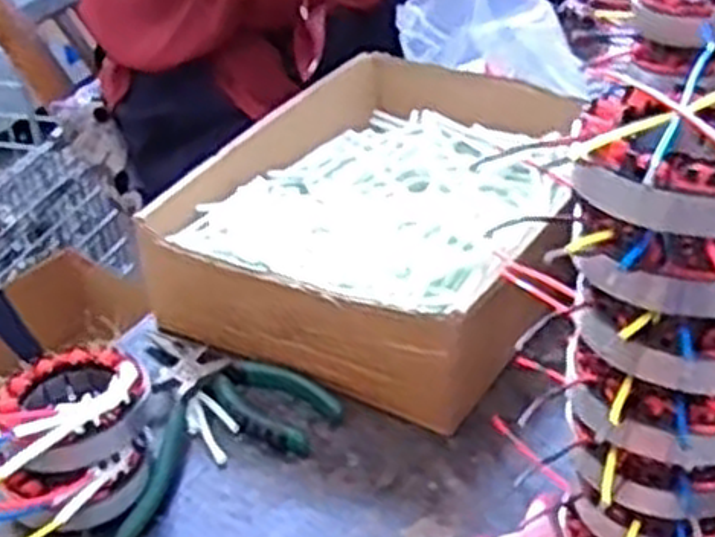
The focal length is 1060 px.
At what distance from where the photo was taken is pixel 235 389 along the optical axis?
2.180 ft

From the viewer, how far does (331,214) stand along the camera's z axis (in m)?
0.717

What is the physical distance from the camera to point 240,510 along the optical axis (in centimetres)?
59.4

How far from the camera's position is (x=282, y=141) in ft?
2.667

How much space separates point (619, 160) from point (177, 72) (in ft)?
2.895

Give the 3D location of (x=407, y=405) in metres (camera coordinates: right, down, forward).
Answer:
(0.030, 0.082, 0.632)

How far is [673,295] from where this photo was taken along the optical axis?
0.401 m

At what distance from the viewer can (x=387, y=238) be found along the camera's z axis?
0.700 meters

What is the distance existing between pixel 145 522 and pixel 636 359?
0.981ft

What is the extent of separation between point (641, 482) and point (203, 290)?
34.5cm

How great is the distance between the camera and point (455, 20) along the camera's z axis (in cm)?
88.1

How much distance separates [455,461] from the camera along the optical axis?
0.621m

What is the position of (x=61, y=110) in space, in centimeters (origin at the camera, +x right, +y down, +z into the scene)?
(-34.8, -18.5, 122.9)

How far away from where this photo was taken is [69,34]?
1343 millimetres

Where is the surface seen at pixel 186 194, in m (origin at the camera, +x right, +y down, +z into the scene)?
(-0.119, -0.051, 0.731)

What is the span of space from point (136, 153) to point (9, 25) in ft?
0.728
